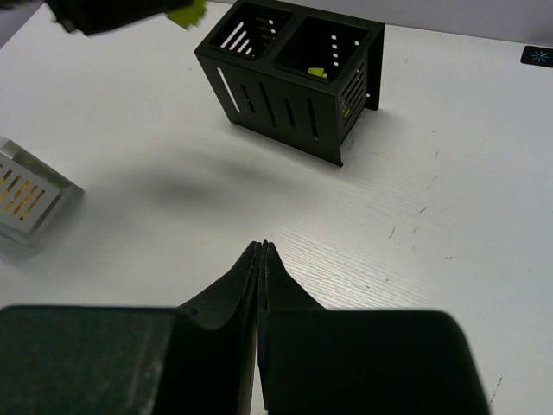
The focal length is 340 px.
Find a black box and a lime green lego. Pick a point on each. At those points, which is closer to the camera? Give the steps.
Black box: at (292, 71), depth ~ 34.6 cm
Lime green lego: at (191, 15), depth ~ 25.5 cm
Compare the depths: 25.5 < 34.6
Closer: lime green lego
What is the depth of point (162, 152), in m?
0.513
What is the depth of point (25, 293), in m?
0.459
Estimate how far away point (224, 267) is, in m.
0.413
